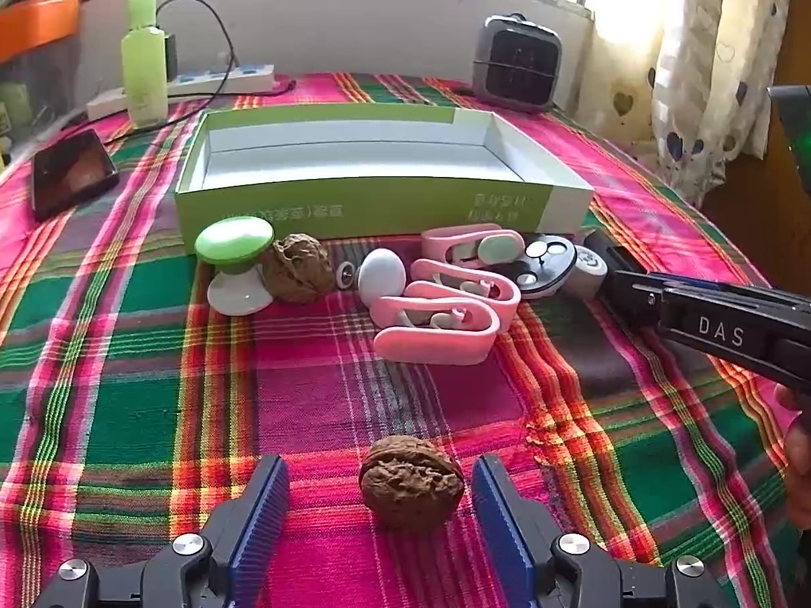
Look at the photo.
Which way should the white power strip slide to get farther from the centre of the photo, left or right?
Left

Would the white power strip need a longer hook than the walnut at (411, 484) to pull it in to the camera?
Yes

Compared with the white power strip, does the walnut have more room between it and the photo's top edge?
Yes

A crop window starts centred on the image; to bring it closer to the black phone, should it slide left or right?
Left

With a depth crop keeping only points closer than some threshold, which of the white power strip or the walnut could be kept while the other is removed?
The walnut

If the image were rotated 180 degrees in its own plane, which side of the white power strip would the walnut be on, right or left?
Left

